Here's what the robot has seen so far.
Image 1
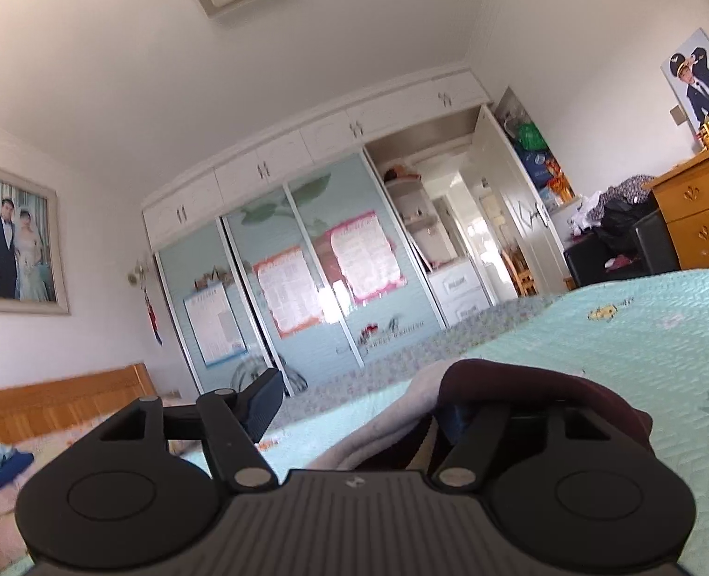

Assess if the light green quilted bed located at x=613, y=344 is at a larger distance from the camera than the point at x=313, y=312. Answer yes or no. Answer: no
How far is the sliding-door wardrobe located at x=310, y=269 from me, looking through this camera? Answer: about 9.0 feet
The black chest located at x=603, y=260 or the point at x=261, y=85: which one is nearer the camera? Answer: the black chest located at x=603, y=260
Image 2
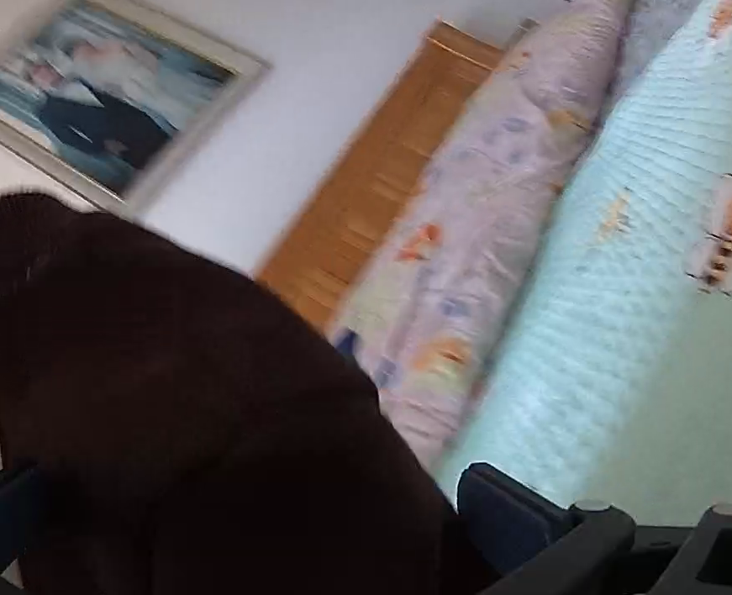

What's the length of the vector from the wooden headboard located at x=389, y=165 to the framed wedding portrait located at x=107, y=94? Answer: about 3.2 feet
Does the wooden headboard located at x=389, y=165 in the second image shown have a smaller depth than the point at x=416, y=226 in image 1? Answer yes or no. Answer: yes
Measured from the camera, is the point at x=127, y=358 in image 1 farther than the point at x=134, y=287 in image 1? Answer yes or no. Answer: no
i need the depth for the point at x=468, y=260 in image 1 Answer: about 9.1 feet
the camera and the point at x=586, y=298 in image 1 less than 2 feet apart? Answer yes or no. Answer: no
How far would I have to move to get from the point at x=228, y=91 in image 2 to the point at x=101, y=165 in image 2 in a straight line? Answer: about 1.5 feet
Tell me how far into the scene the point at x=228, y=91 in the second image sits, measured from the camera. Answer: about 6.2 feet
